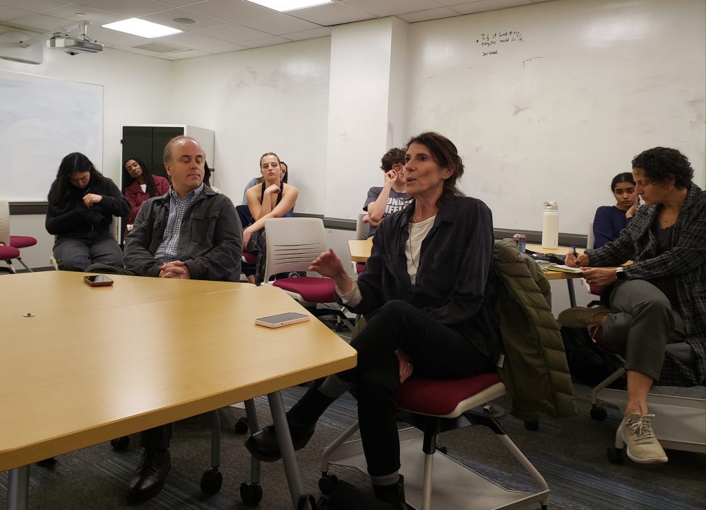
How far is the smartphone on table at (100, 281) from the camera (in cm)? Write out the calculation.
Endpoints: (83, 281), (113, 281)
True size ≈ 10.9 cm
Size in the image = 113 - 83 = 30 px
Focal length ≈ 580 px
Distance = focal length × true size / size in the image = 580 × 10.9 / 30 = 210.7 cm
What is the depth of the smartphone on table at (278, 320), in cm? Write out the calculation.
Endpoints: (257, 325), (308, 315)
True size ≈ 14.6 cm
Size in the image = √((308 - 257)² + (325 - 315)²) = 52 px
Distance = focal length × true size / size in the image = 580 × 14.6 / 52 = 162.8 cm
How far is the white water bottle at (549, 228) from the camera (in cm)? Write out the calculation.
Endpoints: (551, 201), (549, 249)
True size ≈ 28.1 cm
Size in the image = √((551 - 549)² + (249 - 201)²) = 48 px
Distance = focal length × true size / size in the image = 580 × 28.1 / 48 = 339.5 cm
